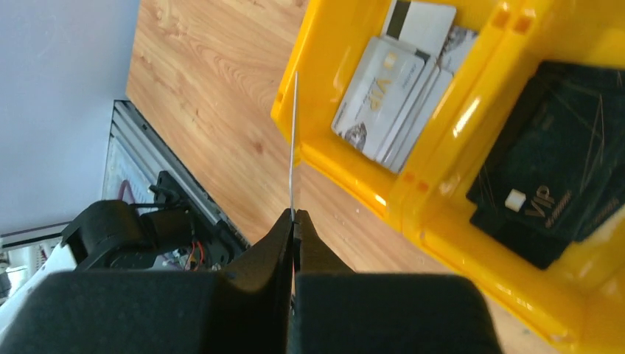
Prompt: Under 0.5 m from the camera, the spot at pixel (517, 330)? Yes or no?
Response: Yes.

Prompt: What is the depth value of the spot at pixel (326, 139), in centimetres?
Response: The spot at pixel (326, 139) sits about 28.4 cm away.

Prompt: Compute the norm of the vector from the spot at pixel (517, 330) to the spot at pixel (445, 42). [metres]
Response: roughly 0.212 m

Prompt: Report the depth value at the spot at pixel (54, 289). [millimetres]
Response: 33 mm from the camera.

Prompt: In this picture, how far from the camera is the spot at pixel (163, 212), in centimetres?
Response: Estimated at 43.6 cm.

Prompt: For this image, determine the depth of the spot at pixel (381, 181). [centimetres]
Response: Maybe 24.8 cm.

